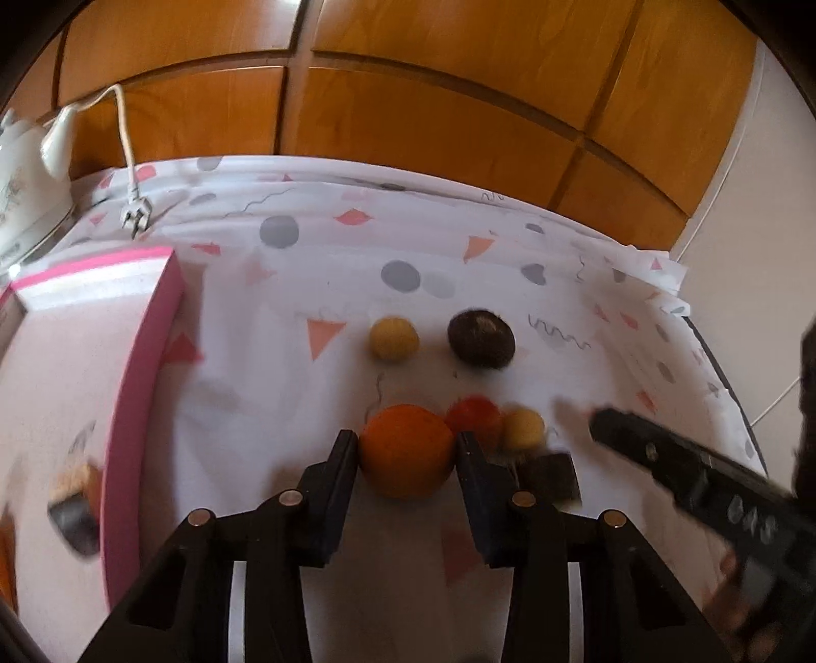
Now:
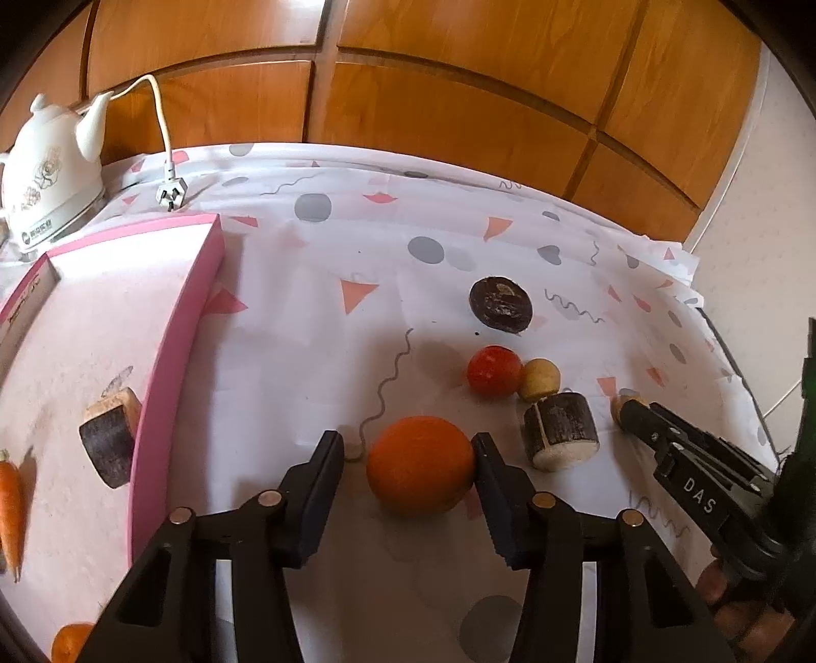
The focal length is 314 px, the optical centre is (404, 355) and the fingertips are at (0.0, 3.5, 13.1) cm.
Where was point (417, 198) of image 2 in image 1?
[394, 215]
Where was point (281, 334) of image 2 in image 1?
[243, 386]
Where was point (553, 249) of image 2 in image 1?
[537, 268]
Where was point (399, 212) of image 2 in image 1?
[373, 234]
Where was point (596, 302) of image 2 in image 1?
[582, 324]
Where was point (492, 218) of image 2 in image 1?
[473, 237]
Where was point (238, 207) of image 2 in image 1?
[200, 233]
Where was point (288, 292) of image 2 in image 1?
[250, 336]
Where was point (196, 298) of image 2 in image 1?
[154, 344]
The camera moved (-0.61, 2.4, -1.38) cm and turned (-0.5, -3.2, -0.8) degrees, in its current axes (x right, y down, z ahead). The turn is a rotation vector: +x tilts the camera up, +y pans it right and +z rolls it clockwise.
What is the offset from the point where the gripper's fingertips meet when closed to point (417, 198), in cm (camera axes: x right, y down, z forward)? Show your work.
In image 1: (394, 215)
Lens distortion: too large to triangulate
Depth ≈ 29.5 cm
Right of the camera ≈ 1.4 cm
Down from the camera ≈ -16.2 cm
From the fingertips = (right, down, depth) - fingertips = (1.4, -16.2, 29.5) - (0.0, 3.5, 13.1) = (1.4, -19.7, 16.4) cm
Would the fingertips close on that exact spot? no
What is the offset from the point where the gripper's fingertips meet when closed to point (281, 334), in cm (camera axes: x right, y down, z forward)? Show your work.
In image 1: (243, 386)
Lens distortion: too large to triangulate
Depth ≈ 15.3 cm
Right of the camera ≈ -6.4 cm
Down from the camera ≈ -1.1 cm
From the fingertips = (right, down, depth) - fingertips = (-6.4, -1.1, 15.3) - (0.0, 3.5, 13.1) = (-6.4, -4.6, 2.2) cm
Would the fingertips close on that exact spot? no
